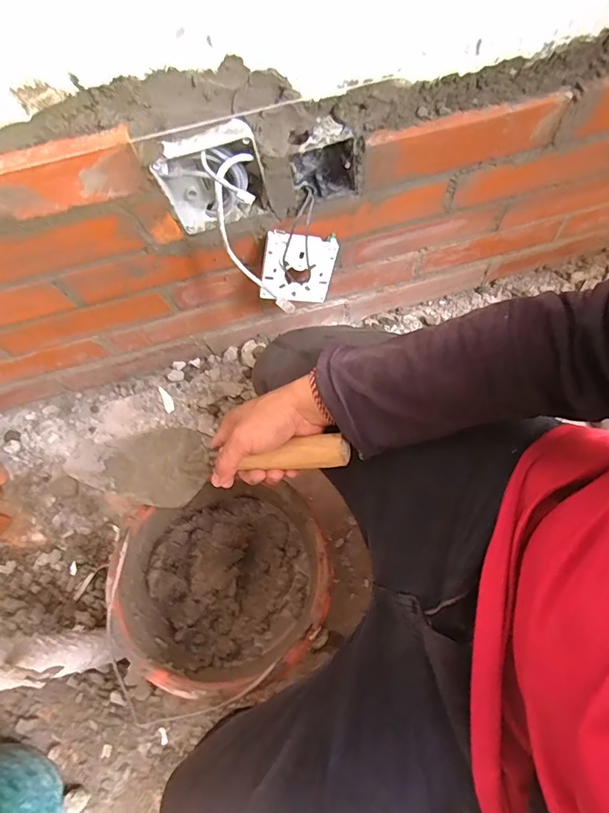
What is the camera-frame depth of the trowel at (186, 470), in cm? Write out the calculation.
Opposite edges: (66, 465), (348, 463)
Physical size across the line of sight ≈ 28.9 cm
Apparent size = √((348 - 66)² + (465 - 463)²) = 282 px
Focal length ≈ 460 px
Distance from the camera = focal length × physical size / apparent size = 460 × 28.9 / 282 = 47.1 cm
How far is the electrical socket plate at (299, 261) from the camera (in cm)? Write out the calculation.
Opposite edges: (262, 263), (333, 272)
Physical size across the line of sight ≈ 9.1 cm
Apparent size = √((333 - 262)² + (272 - 263)²) = 72 px
Distance from the camera = focal length × physical size / apparent size = 460 × 9.1 / 72 = 58.1 cm
